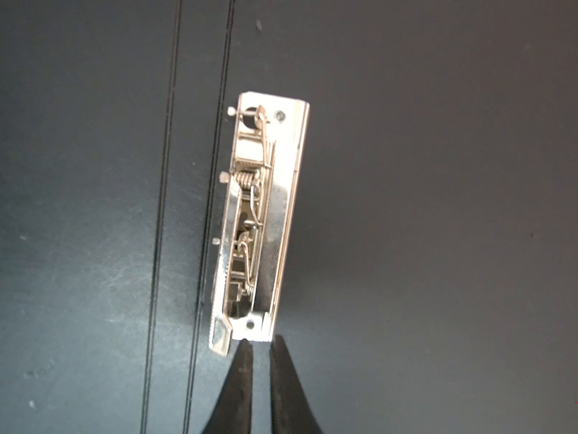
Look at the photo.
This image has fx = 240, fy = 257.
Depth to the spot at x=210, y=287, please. Approximately 0.130 m.
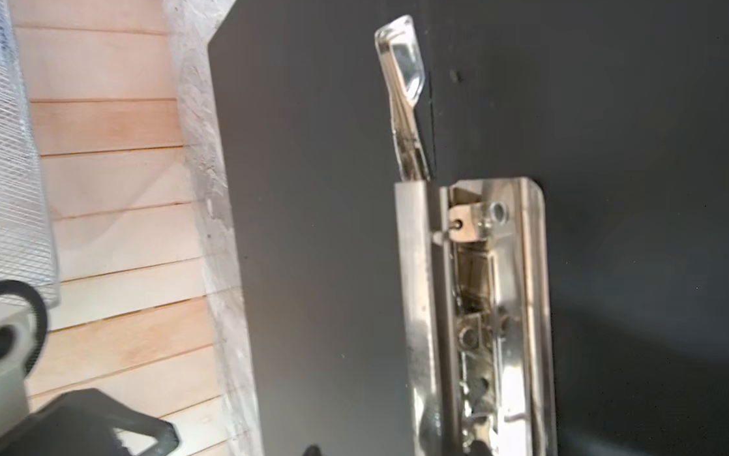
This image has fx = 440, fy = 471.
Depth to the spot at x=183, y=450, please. Approximately 0.609 m.
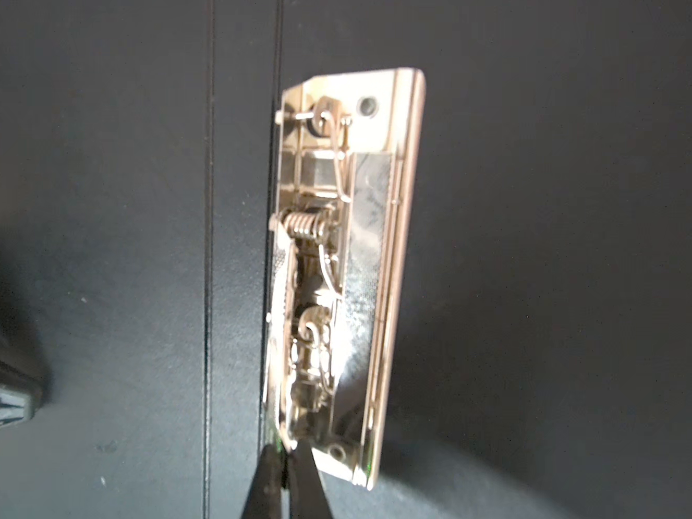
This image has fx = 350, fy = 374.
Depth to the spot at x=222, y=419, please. Approximately 0.123 m.
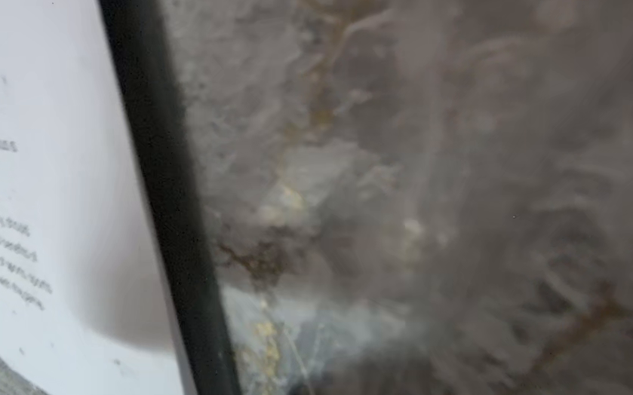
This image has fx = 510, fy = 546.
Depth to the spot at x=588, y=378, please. Approximately 0.076 m.
